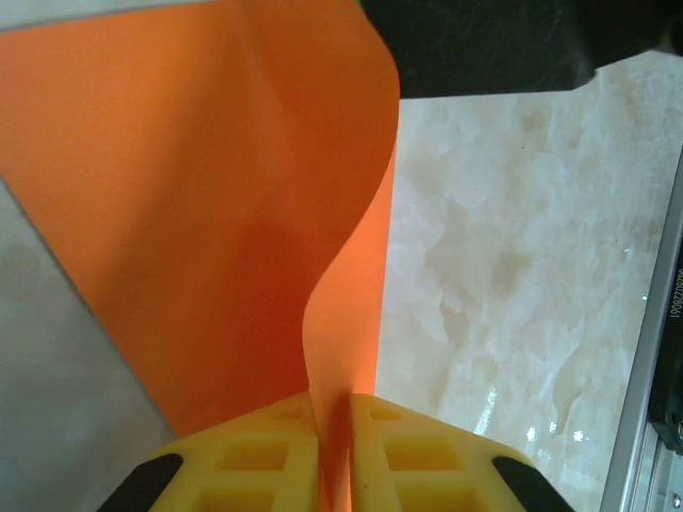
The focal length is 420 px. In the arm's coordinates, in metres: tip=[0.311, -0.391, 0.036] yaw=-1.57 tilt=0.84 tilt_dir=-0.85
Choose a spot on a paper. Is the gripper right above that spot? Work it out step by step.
Paper: at (215, 213)
Going straight down, the gripper lands at: (298, 397)
Error right in the image: about -0.022 m
Error up in the image: about 0.044 m
Image right, in the arm's axes = (cos(yaw), sin(yaw)) = (cos(-1.57), sin(-1.57)) = (0.001, -1.000)
Image up, in the arm's axes = (-sin(yaw), cos(yaw)) = (1.000, 0.001)
Move = error right * image right + error up * image up = -0.022 * (0.001, -1.000) + 0.044 * (1.000, 0.001) = (0.044, 0.022) m
New position = tip + move = (0.311, -0.391) + (0.044, 0.022) = (0.355, -0.369) m
Distance to move = sqrt(0.044^2 + 0.022^2) = 0.049 m
Lined up (within 0.02 m)? 0.049 >= 0.02, so no
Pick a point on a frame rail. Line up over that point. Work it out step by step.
Frame rail: at (651, 353)
Going straight down, the gripper lands at: (298, 397)
Error right in the image: about 0.286 m
Error up in the image: about -0.017 m, ignoring height (the point only appears above the landing spot because of the viewpoint)
Image right, in the arm's axes = (cos(yaw), sin(yaw)) = (cos(-1.57), sin(-1.57)) = (0.001, -1.000)
Image up, in the arm's axes = (-sin(yaw), cos(yaw)) = (1.000, 0.001)
Move = error right * image right + error up * image up = 0.286 * (0.001, -1.000) + (-0.017) * (1.000, 0.001) = (-0.017, -0.286) m
New position = tip + move = (0.311, -0.391) + (-0.017, -0.286) = (0.294, -0.677) m
Distance to move = sqrt((-0.017)^2 + (-0.286)^2) = 0.287 m
Lined up before the move (within 0.02 m)? 0.287 >= 0.02, so no
